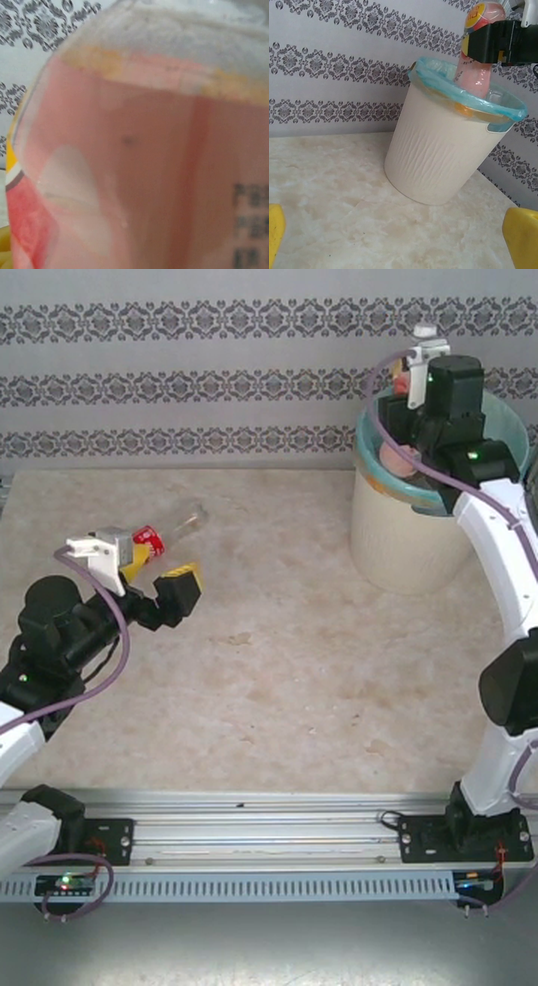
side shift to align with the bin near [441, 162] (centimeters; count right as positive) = 10
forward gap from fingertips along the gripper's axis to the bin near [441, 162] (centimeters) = 33
